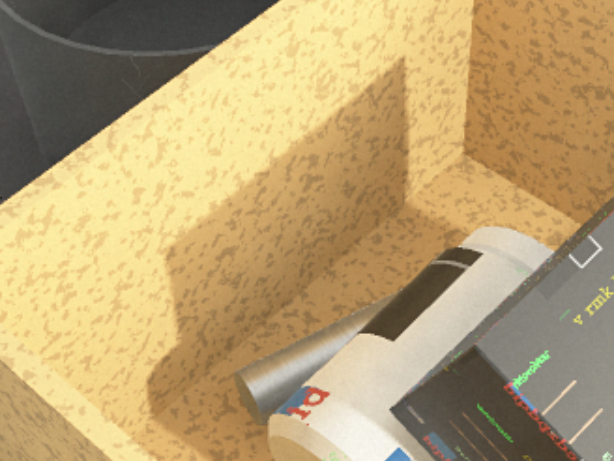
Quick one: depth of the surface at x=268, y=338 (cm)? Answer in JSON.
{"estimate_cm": 59.8}
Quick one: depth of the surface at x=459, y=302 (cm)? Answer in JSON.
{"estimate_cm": 49.3}
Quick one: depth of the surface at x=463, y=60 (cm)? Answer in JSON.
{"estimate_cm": 61.6}
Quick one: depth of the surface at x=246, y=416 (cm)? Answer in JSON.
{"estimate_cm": 57.0}
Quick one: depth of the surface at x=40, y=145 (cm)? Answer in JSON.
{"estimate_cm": 68.1}
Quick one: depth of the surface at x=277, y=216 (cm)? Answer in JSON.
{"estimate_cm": 56.1}
